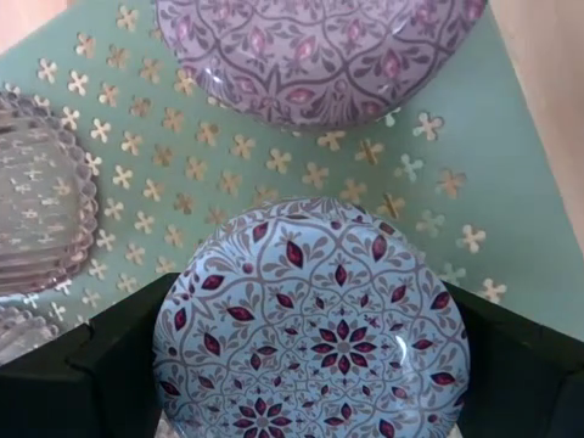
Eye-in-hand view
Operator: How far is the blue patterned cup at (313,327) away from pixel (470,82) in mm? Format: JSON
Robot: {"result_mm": 62}
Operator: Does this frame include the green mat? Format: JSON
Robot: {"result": true}
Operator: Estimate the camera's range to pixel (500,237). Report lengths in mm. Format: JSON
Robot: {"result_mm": 93}
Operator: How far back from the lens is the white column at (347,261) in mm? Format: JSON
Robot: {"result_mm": null}
